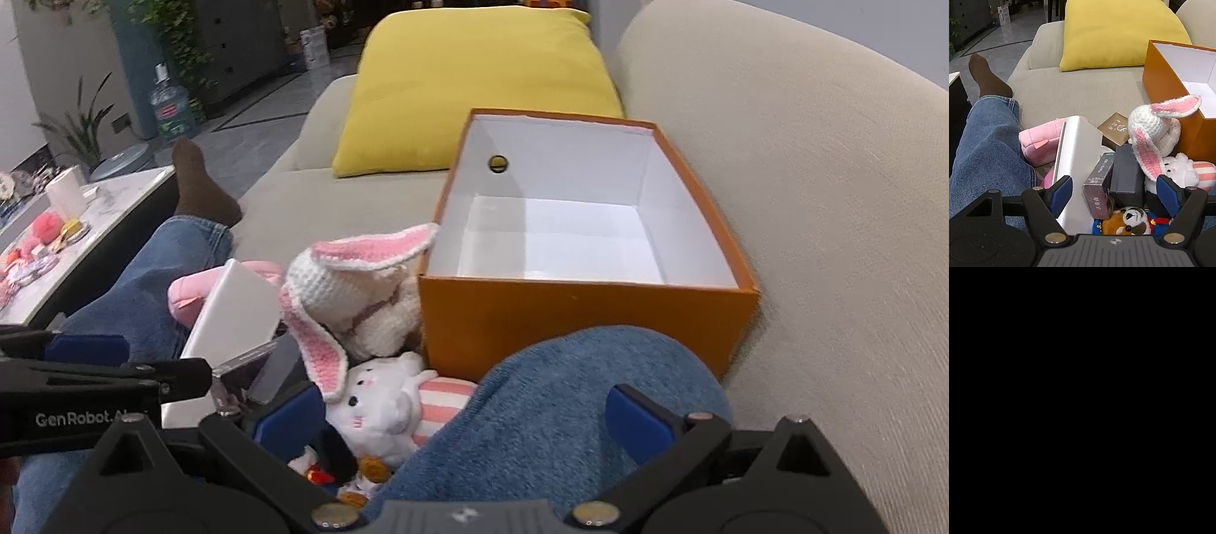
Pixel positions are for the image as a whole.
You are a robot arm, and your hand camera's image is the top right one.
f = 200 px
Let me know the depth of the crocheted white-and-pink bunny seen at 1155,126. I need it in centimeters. 20.9
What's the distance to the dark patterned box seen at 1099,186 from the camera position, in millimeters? 198
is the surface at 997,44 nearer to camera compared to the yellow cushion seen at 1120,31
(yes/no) No
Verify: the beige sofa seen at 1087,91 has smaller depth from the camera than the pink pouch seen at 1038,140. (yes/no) No
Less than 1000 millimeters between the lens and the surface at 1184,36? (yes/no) Yes
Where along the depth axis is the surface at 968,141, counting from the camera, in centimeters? 29.0
